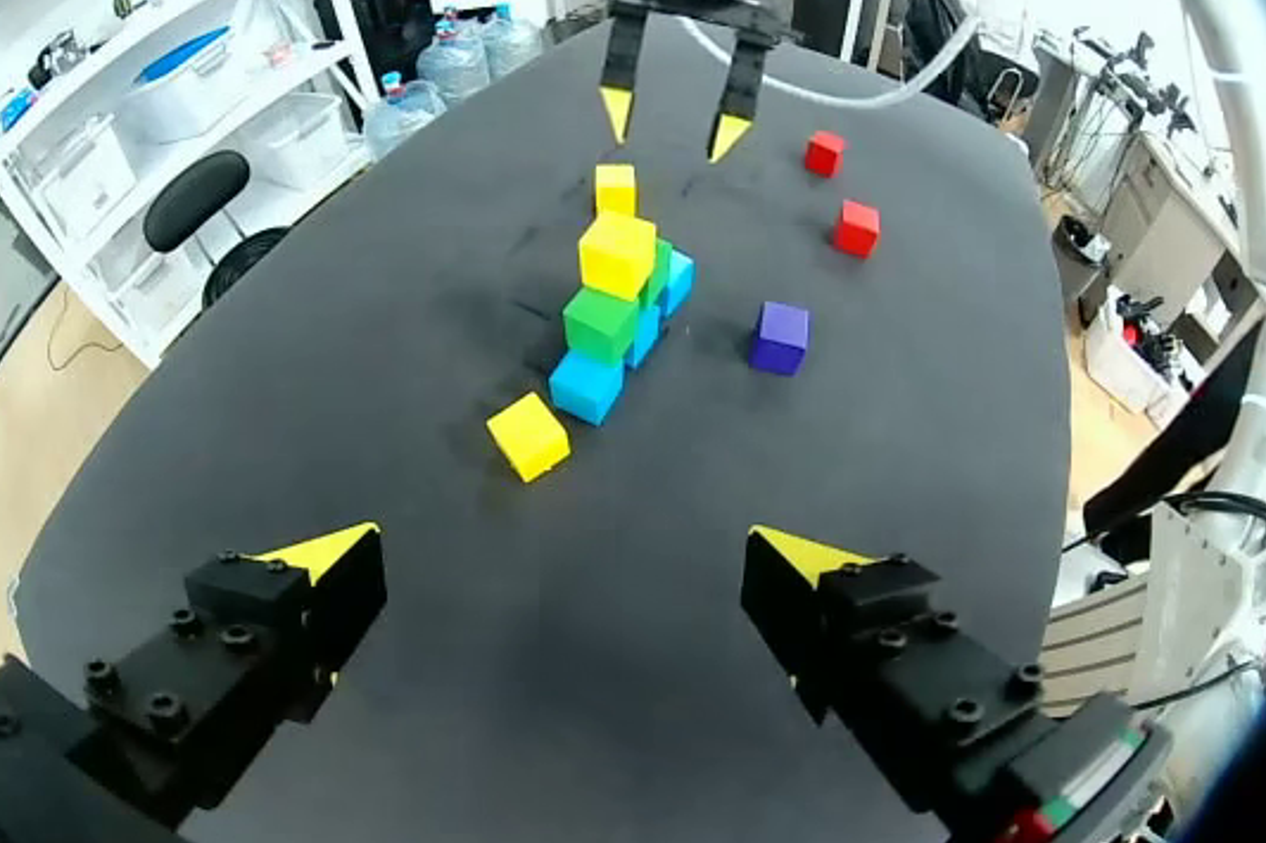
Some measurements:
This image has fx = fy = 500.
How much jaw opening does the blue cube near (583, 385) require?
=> about 0.036 m
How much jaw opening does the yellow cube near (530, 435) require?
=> about 0.031 m
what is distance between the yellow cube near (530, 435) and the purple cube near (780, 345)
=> about 0.151 m
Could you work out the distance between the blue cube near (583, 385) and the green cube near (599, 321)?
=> about 0.036 m
